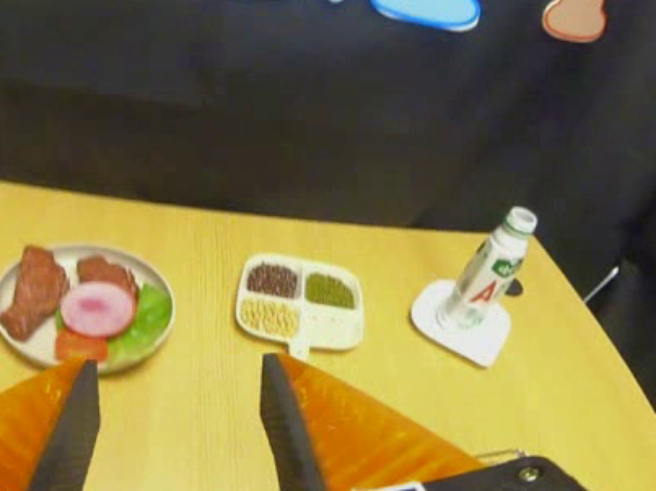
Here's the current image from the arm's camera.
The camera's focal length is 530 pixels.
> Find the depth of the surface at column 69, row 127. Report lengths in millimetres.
690 millimetres
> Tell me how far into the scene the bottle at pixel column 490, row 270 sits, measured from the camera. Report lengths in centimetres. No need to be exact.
66 centimetres
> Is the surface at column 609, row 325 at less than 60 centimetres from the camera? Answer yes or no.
No
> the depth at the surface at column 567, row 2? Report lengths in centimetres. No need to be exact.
69 centimetres
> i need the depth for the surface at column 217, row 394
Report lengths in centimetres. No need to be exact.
54 centimetres
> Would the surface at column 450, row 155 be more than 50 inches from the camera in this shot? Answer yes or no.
No
